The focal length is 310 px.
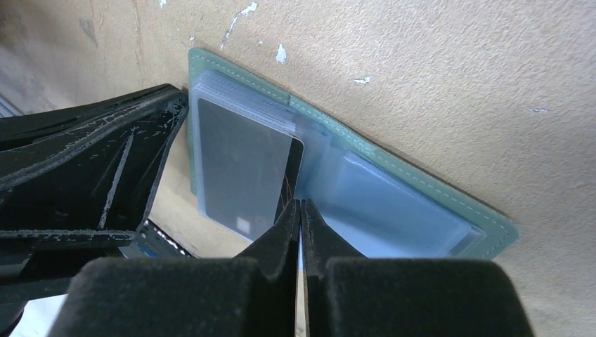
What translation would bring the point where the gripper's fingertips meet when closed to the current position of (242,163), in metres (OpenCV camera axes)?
(-0.029, -0.020, 0.001)

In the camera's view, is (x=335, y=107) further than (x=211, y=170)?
No

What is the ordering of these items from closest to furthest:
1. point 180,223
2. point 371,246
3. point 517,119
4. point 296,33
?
point 517,119, point 296,33, point 371,246, point 180,223

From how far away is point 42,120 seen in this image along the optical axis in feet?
0.432

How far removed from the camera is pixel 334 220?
0.149 m

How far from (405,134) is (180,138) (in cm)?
14.9

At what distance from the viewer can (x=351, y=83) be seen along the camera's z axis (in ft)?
0.379

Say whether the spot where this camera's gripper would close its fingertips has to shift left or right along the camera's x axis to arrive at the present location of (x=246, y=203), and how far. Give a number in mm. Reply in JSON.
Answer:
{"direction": "left", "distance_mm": 29}

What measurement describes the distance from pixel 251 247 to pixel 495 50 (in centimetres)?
9.0

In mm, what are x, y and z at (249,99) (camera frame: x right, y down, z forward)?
(-24, -33, 136)

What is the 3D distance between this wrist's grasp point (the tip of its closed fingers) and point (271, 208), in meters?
0.017

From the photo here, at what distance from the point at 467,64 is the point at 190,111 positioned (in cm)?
14.0

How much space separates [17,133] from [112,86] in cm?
10.3

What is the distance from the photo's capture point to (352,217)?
142 mm

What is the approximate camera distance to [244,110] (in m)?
0.133

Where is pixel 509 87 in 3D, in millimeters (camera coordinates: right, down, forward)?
(61, -26, 89)

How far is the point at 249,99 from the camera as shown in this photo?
136mm

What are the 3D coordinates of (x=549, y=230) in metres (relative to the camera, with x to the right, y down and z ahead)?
(0.084, 0.020, 0.104)

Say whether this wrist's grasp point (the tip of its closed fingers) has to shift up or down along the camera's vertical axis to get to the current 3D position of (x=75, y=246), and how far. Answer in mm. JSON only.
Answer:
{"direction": "down", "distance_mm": 18}

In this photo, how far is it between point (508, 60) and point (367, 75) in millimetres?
43

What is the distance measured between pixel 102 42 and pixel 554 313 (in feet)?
0.904

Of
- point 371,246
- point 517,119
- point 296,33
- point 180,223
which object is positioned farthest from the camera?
point 180,223

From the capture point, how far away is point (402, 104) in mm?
109

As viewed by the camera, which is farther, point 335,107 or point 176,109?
point 176,109

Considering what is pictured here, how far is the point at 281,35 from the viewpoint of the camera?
0.398ft

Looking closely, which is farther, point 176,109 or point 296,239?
point 176,109

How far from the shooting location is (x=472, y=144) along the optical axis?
10.3cm
